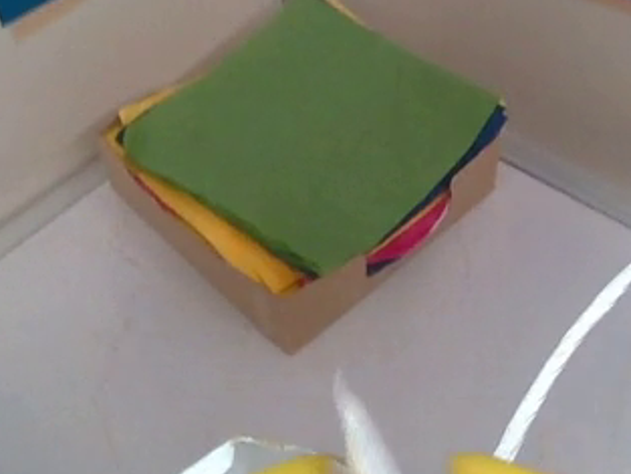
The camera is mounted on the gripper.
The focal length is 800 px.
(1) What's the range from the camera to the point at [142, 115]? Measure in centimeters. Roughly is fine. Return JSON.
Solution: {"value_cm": 57}
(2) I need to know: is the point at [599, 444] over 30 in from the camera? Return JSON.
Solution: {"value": false}
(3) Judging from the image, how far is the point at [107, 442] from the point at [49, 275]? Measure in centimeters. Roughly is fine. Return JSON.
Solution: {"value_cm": 14}
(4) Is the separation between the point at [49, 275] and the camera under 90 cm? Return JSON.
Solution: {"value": true}
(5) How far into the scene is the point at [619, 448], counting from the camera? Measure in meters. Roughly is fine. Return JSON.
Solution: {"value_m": 0.46}
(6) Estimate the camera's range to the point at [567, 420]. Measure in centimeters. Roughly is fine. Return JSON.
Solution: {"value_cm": 47}
